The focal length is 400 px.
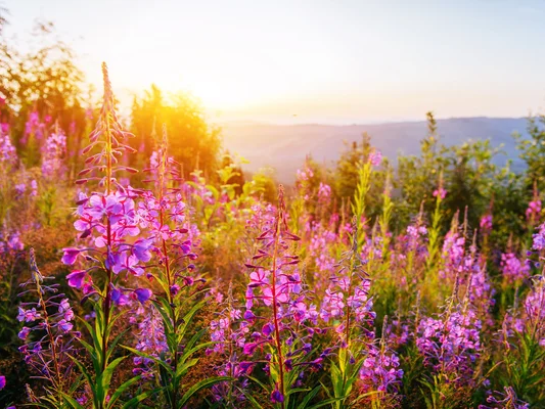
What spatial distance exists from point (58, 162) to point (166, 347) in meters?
6.80

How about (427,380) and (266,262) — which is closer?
(427,380)

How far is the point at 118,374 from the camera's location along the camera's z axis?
3.09 meters

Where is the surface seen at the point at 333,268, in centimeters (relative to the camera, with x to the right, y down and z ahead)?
(70, 73, 449)

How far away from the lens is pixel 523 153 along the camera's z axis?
1024cm

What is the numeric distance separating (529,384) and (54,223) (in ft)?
21.4

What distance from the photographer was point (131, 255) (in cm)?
176

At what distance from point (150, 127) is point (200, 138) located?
75.9 inches

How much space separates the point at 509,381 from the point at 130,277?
4.02 m

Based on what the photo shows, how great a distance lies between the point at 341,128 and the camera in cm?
6595

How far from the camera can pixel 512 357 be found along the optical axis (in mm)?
3706

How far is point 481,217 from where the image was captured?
9.95 meters

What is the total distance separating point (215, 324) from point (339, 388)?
37.1 inches

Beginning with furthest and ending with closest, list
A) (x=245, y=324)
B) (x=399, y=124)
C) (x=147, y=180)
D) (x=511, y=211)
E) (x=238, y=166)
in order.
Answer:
(x=399, y=124) > (x=238, y=166) > (x=511, y=211) > (x=245, y=324) > (x=147, y=180)

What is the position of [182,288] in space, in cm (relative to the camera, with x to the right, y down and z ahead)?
(-65, 61, 286)

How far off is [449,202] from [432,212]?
23.0 inches

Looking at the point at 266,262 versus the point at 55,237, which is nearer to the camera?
the point at 266,262

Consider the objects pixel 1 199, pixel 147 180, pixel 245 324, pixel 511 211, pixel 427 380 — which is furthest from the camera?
pixel 511 211

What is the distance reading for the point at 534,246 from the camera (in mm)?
3761

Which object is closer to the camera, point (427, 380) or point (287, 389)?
point (287, 389)

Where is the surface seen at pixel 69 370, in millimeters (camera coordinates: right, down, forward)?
(-1277, 1044, 2513)

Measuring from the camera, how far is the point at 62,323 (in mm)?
2461

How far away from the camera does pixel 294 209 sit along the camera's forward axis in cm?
589
